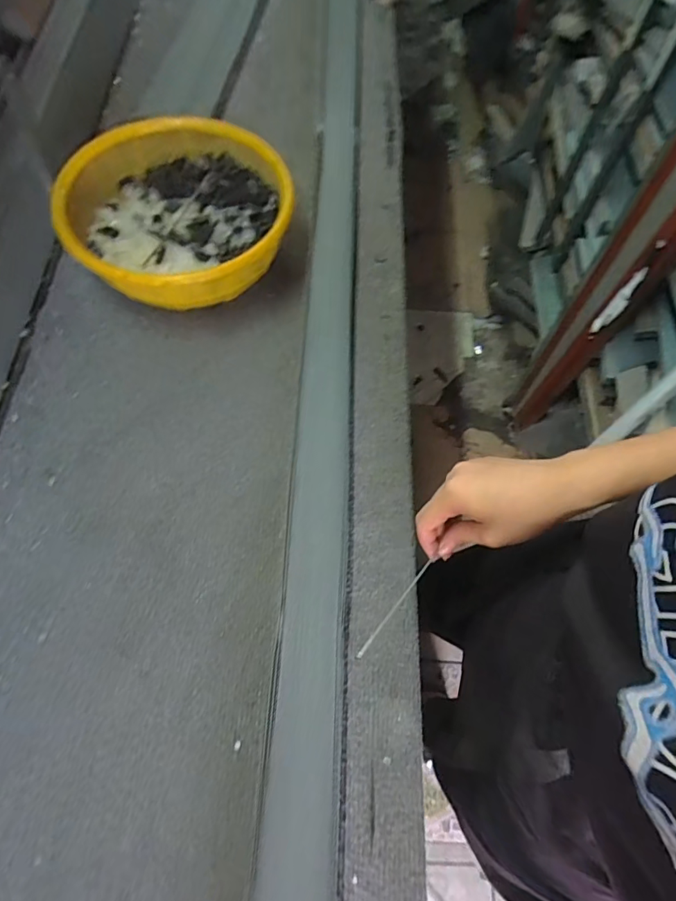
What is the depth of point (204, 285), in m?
0.476
